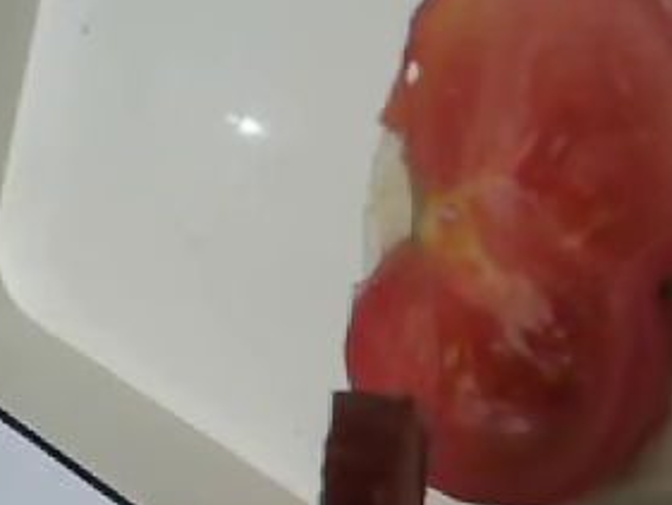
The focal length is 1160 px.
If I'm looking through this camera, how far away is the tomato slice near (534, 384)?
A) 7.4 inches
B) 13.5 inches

A)

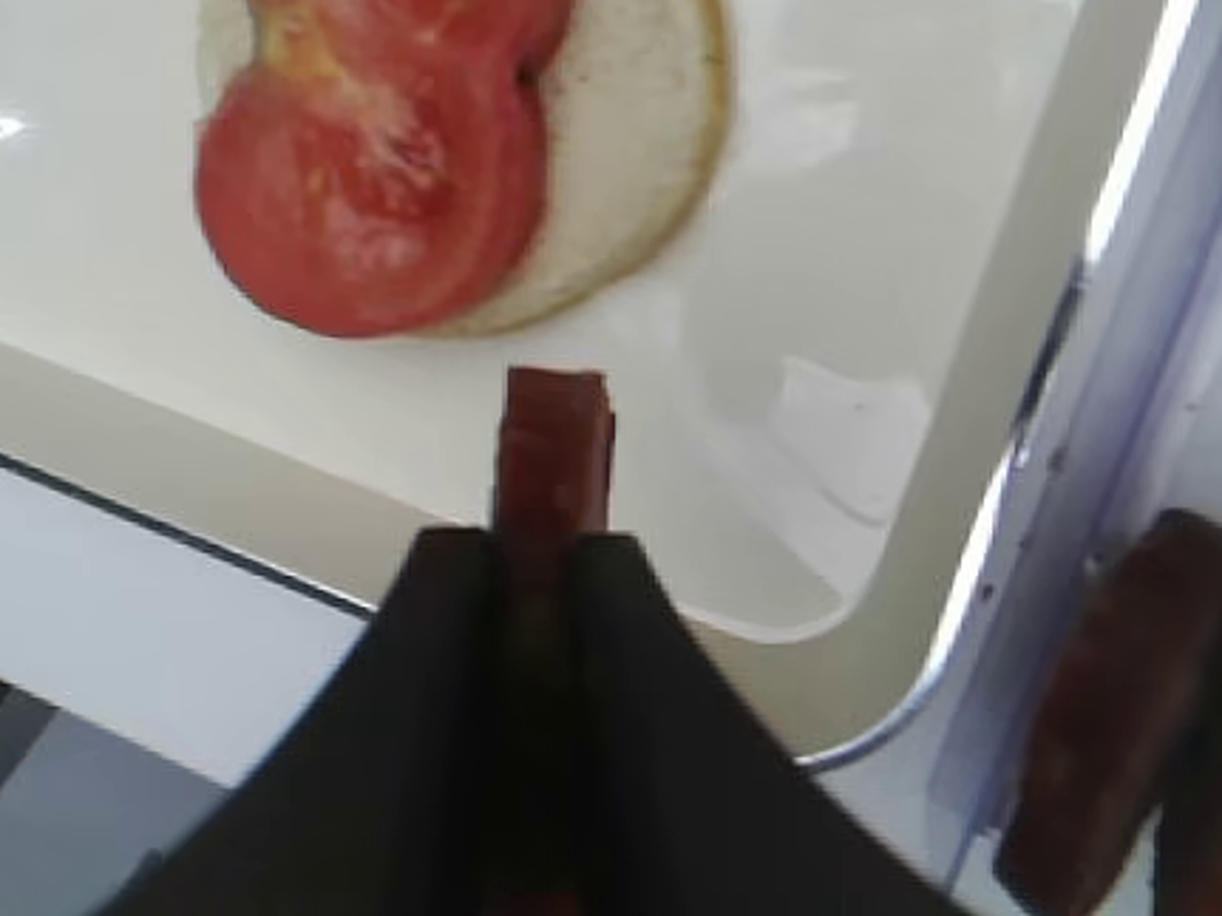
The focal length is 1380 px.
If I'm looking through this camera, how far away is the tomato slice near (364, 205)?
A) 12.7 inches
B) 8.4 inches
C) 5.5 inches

B)

